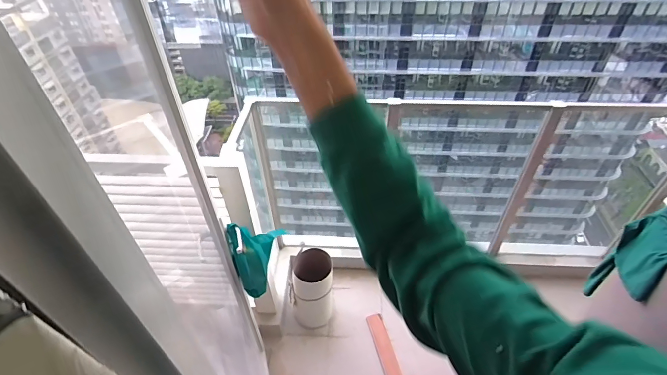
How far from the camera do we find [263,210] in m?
2.004

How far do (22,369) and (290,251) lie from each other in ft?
7.069

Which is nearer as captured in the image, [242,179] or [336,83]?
[336,83]

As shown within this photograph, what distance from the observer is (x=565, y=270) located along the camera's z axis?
229.5cm

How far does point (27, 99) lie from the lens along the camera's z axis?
0.830 feet

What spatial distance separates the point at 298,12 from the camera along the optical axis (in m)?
0.316

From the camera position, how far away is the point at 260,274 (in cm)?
137.2

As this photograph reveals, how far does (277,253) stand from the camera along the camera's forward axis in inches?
87.71

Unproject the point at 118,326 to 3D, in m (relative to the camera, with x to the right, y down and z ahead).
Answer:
(-0.233, 0.150, 0.402)

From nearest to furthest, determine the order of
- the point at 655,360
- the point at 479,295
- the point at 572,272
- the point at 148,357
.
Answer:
1. the point at 655,360
2. the point at 479,295
3. the point at 148,357
4. the point at 572,272

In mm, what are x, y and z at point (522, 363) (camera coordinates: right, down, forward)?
(117, 109, 230)

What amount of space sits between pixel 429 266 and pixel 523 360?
10.2cm

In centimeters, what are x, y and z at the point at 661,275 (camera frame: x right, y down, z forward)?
(85.5, 23.0, 96.9)

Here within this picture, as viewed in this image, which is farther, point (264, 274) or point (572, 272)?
point (572, 272)

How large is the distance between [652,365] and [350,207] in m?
0.239

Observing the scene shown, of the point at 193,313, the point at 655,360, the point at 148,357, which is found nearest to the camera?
the point at 655,360

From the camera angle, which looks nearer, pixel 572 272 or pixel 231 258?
pixel 231 258

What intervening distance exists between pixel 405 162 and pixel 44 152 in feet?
0.943

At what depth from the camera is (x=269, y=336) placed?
2061 millimetres

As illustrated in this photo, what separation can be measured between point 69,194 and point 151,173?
1.138 meters

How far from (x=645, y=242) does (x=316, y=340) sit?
5.105 ft

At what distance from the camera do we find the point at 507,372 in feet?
0.783

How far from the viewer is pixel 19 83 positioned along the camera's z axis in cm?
24.7
